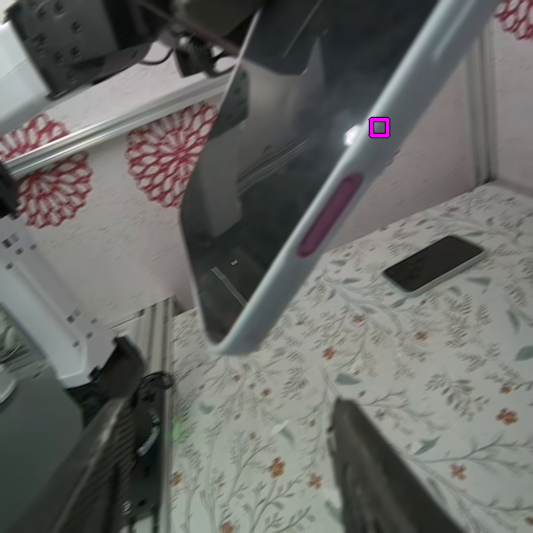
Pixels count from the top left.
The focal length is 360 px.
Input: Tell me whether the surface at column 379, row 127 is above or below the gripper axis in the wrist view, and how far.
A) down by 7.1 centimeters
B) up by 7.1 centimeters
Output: B)
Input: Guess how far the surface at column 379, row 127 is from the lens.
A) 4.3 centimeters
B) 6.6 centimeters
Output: B)
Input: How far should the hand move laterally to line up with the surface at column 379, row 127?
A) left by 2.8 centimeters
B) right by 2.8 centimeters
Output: B)
